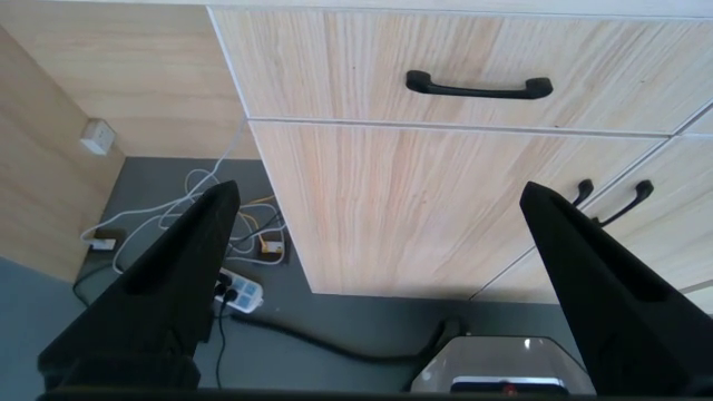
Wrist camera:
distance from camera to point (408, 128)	38.9 cm.
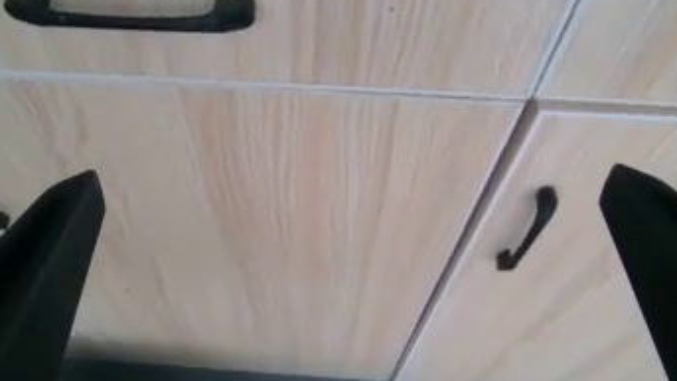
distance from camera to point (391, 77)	39.0 cm.
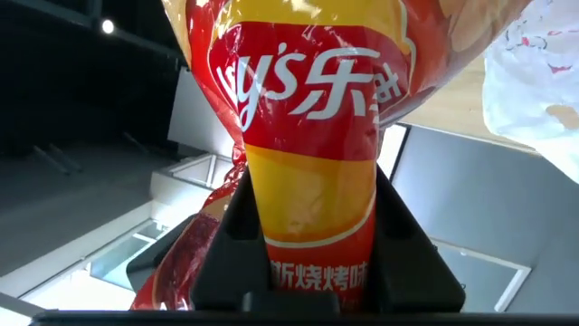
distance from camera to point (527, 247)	151.2 cm.
